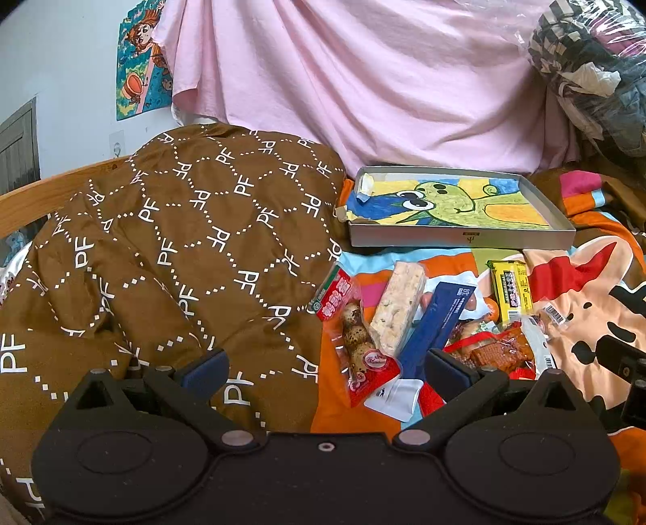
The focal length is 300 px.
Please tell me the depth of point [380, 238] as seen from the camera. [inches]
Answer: About 15.8 inches
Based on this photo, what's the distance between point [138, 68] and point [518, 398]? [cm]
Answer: About 95.2 centimeters
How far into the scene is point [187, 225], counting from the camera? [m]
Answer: About 0.353 meters
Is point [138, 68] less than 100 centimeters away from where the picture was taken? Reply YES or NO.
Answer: YES
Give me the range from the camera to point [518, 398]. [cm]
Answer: About 7.7 centimeters
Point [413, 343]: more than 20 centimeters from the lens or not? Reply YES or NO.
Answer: YES
